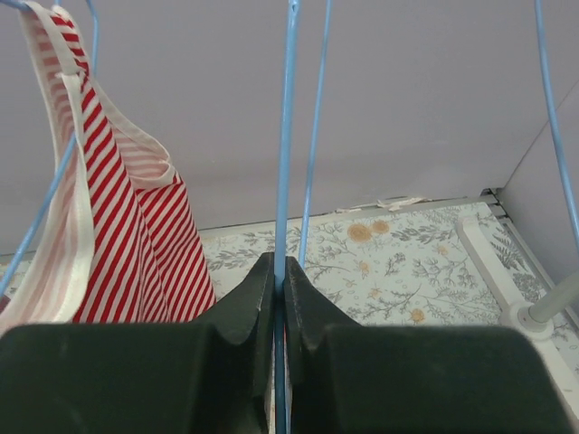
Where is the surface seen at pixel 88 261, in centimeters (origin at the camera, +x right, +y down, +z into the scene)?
(-12.1, 2.6, 21.9)

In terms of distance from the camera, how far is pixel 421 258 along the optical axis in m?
0.577

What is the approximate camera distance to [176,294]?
354 mm

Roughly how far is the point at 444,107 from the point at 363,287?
29.6cm

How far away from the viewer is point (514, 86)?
0.511 meters

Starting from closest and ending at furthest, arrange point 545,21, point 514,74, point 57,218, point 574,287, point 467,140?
point 57,218 < point 574,287 < point 545,21 < point 514,74 < point 467,140

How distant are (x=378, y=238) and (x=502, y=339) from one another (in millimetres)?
588

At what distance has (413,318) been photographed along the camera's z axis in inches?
20.18

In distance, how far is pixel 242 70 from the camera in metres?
0.433

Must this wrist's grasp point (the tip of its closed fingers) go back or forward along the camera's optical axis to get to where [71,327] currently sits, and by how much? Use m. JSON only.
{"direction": "back", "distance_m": 0.116}

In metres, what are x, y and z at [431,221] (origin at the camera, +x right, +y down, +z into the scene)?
(0.265, 0.001, 0.626)

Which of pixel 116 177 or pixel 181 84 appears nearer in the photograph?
pixel 116 177

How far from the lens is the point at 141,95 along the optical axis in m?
0.436

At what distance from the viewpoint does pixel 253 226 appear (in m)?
0.626

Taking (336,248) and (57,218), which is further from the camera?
(336,248)

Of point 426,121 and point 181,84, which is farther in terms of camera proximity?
point 426,121

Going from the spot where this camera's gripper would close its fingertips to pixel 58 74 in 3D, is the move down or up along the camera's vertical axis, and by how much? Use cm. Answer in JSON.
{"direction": "up", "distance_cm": 11.1}

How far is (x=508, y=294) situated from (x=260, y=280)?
1.765 feet

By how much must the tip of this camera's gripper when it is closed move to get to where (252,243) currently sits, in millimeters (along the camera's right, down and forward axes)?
(-48, 21, 447)

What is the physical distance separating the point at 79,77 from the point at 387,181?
20.07 inches

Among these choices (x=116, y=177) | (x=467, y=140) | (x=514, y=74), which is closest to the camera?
(x=116, y=177)

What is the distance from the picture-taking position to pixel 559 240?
1.869 feet

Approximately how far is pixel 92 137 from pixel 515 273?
60.6cm

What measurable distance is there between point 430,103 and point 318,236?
0.266m

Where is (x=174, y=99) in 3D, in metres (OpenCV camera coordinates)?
(-0.137, -0.153, 0.448)

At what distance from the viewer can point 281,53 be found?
0.425 m

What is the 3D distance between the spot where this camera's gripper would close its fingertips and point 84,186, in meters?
0.155
